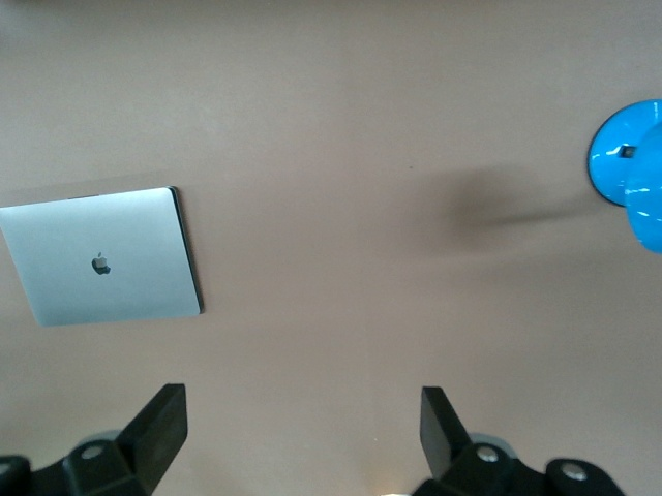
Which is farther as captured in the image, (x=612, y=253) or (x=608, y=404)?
(x=608, y=404)

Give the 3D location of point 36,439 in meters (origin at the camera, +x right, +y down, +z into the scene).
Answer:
(-0.576, 0.369, 0.770)

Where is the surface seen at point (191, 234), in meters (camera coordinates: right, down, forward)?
(-0.223, -0.025, 0.630)

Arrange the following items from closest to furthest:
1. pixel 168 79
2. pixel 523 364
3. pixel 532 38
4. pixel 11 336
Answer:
1. pixel 532 38
2. pixel 168 79
3. pixel 523 364
4. pixel 11 336

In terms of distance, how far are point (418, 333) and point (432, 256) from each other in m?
0.128

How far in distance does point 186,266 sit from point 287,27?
383mm

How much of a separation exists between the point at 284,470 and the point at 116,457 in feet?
2.349

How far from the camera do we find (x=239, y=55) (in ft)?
1.823

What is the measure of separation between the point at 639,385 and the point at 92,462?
0.769 m

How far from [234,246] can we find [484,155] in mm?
395

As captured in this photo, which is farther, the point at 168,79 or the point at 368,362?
the point at 368,362

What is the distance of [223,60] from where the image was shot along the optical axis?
1.836 feet

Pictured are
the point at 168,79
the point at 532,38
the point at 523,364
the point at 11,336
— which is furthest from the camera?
the point at 11,336

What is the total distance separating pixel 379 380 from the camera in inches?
26.16

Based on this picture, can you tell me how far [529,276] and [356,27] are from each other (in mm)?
433

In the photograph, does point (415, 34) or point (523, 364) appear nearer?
point (415, 34)

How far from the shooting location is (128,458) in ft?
0.368

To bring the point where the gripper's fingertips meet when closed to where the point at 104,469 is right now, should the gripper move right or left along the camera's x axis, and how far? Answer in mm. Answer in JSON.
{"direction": "left", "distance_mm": 46}

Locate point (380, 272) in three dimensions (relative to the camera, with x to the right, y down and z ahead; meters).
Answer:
(0.071, 0.035, 0.616)

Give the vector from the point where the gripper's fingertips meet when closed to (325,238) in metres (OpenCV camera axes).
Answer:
(-0.002, -0.077, 0.447)

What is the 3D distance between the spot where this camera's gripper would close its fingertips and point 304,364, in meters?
0.524

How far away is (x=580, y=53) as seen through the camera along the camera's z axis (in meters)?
0.515

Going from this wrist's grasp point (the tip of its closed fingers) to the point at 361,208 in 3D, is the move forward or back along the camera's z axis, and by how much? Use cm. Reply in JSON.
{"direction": "forward", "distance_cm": 43.0}

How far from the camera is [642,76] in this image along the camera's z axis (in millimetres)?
515

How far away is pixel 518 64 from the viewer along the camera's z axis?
525 mm

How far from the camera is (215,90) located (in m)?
0.571

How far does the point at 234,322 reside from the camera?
66.3 cm
